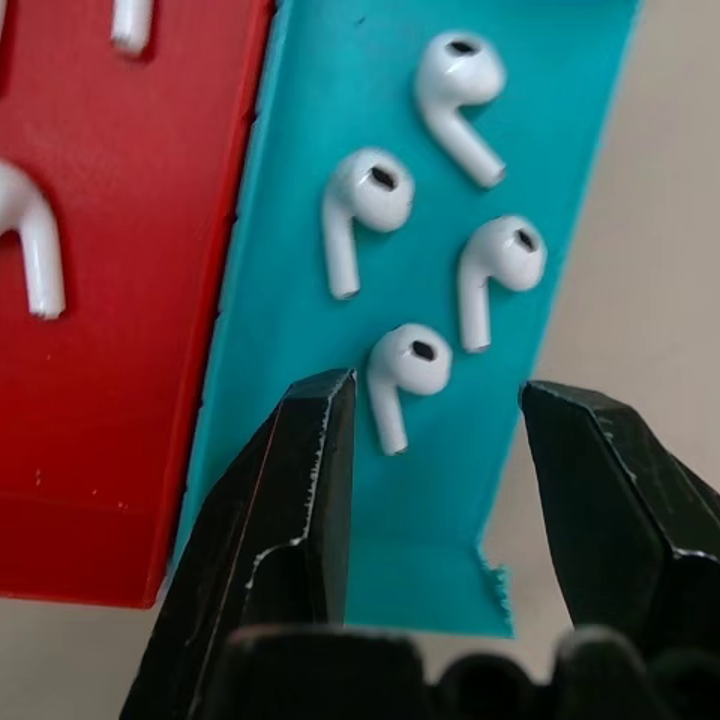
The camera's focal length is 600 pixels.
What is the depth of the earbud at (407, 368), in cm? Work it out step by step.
True size ≈ 2.4 cm
Endpoints: (375, 420), (432, 330)
Size in the image = √((432 − 375)² + (420 − 330)²) = 107 px
Depth = focal length × true size ÷ size in the image = 600 × 2.4 ÷ 107 = 13.5 cm
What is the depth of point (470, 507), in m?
0.144
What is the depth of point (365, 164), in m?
0.114
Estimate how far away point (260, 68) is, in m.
0.107
